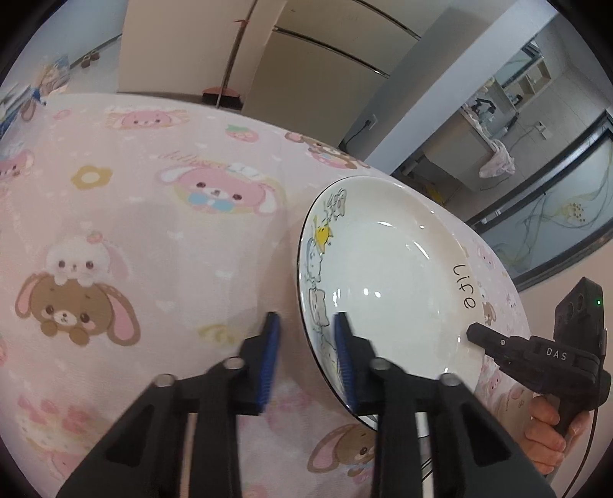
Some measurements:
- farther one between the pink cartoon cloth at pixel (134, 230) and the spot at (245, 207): spot at (245, 207)
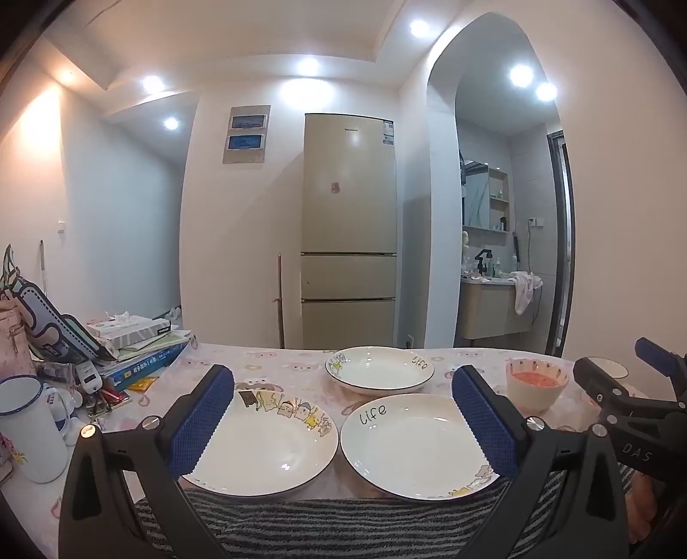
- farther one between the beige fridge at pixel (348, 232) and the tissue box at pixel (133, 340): beige fridge
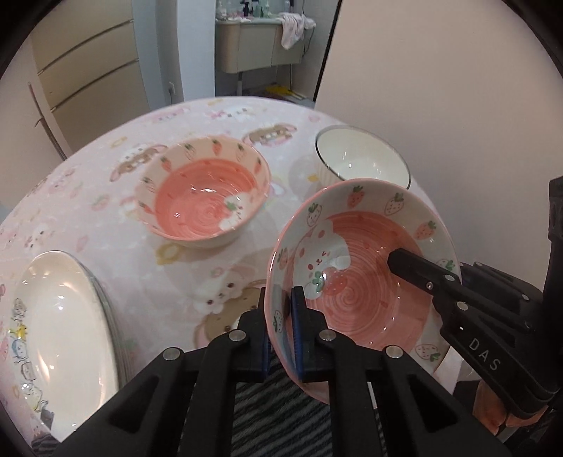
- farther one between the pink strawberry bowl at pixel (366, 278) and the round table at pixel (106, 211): round table
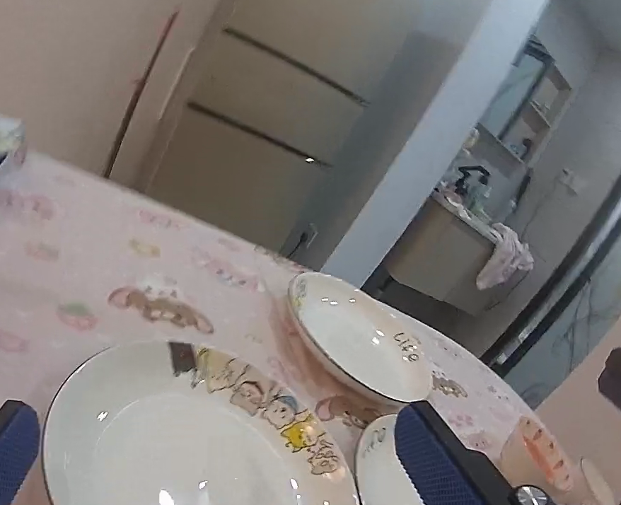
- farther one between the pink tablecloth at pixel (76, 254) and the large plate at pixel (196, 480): pink tablecloth
